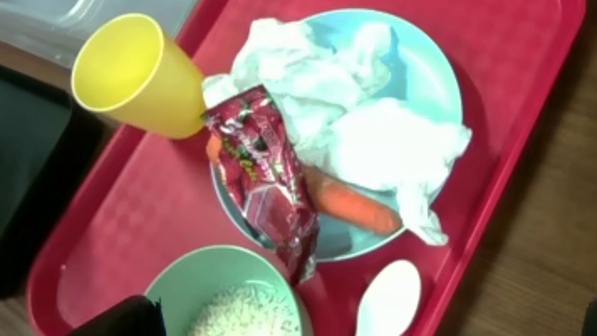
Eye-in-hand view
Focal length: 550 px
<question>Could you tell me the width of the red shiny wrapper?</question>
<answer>4.9 centimetres wide.</answer>
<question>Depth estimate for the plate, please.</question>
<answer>It's 37.7 centimetres away.</answer>
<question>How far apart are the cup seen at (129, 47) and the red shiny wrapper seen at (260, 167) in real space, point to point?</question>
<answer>Around 14.5 centimetres.</answer>
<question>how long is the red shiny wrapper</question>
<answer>12.1 centimetres.</answer>
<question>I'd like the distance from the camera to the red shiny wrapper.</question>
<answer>It's about 35.5 centimetres away.</answer>
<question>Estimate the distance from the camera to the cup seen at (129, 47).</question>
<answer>Approximately 40.4 centimetres.</answer>
